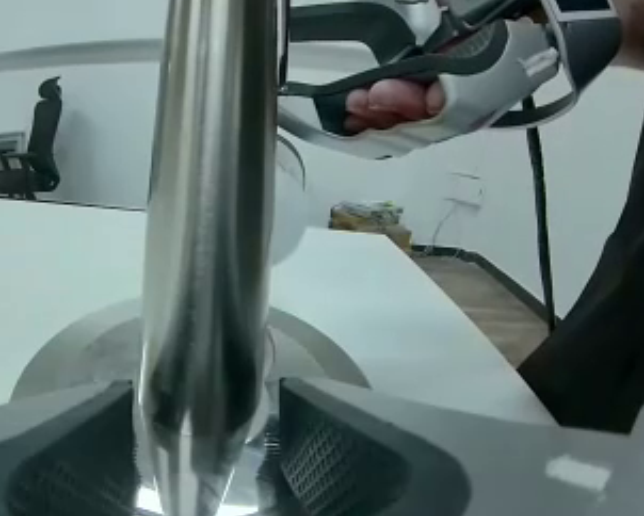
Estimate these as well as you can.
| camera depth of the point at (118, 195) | 2.24 meters |
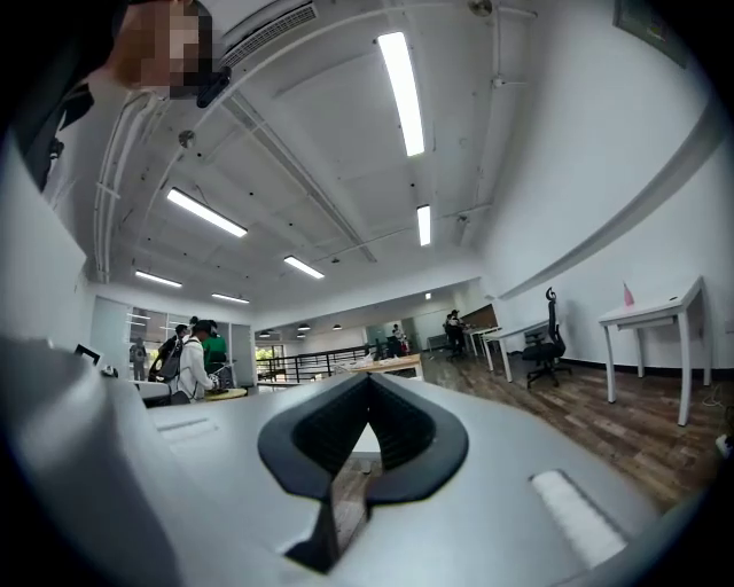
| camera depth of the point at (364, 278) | 5.00 meters |
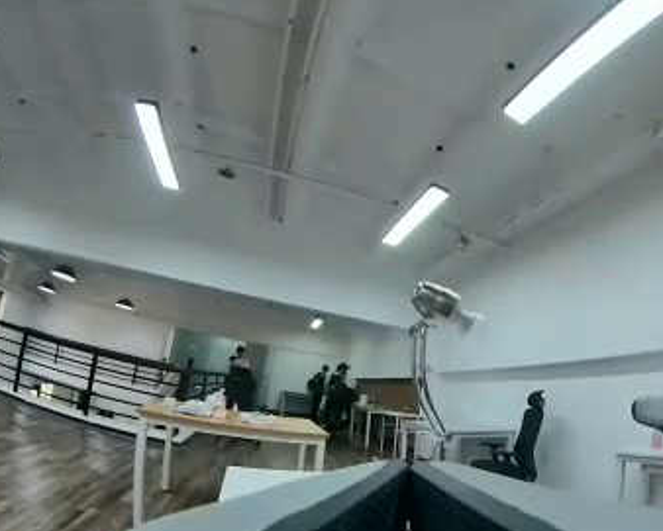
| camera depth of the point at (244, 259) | 4.30 meters |
